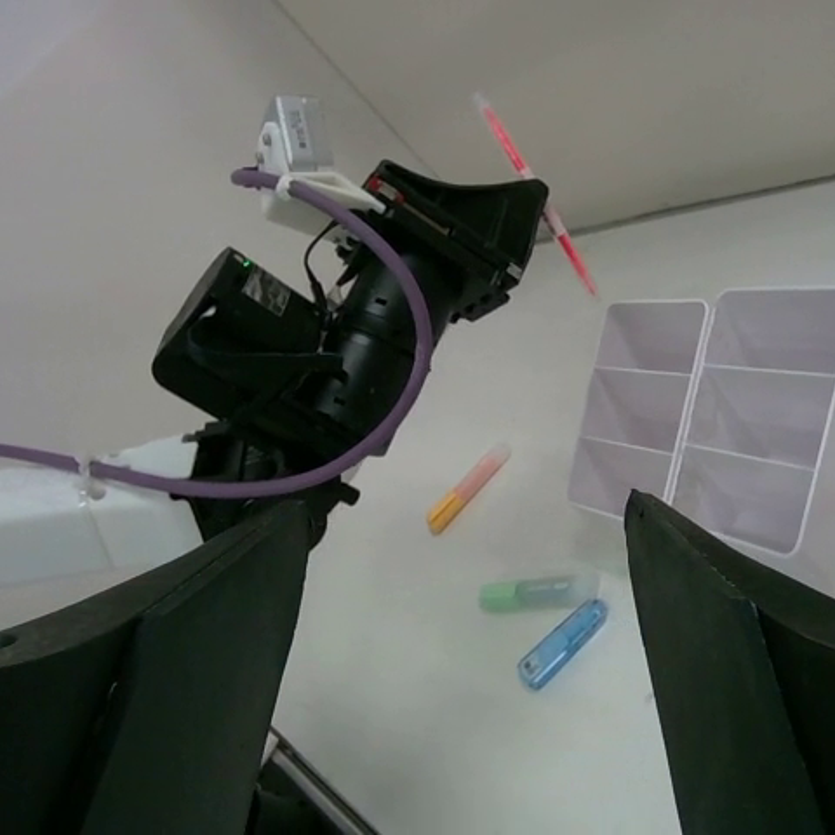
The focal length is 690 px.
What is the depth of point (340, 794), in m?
0.591
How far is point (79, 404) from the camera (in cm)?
73.4
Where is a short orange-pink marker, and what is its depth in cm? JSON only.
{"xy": [467, 489], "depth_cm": 71.9}
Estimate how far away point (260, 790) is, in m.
0.578
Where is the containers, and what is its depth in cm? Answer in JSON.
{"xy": [740, 418], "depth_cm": 48.0}
